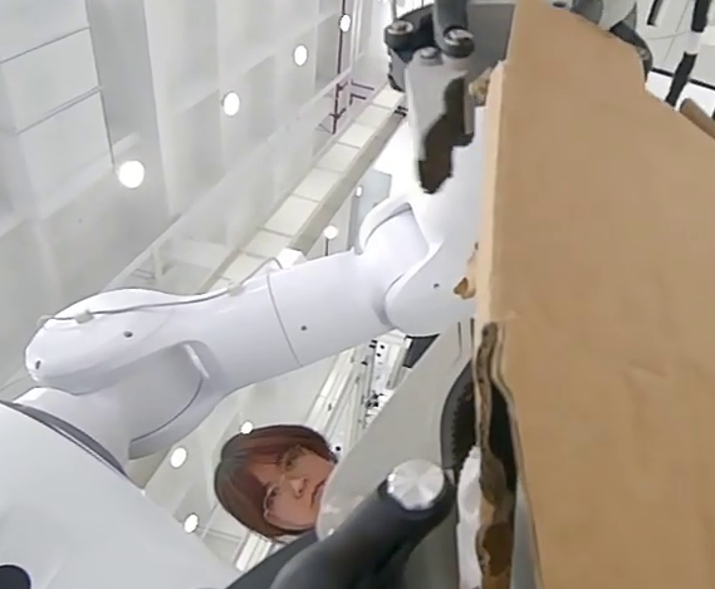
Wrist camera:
- Tell me how far into the scene point [264, 495] sits, measured from the camera. (in cm)
- 101.1 centimetres
- Depth-wise, which is further back, point [79, 81] or point [336, 288]?
- point [79, 81]
- Quick one: how much further out is point [365, 283] than point [417, 391] (cm)?
- 38.4 centimetres
- At what distance from the camera does point [146, 59] appear (cm)?
- 461.6 centimetres
- Give the depth of point [578, 494] relative to the camera. (in cm)
- 6.4 centimetres
- Point [578, 494] from point [264, 495], distance (cm)?
- 100.8 centimetres
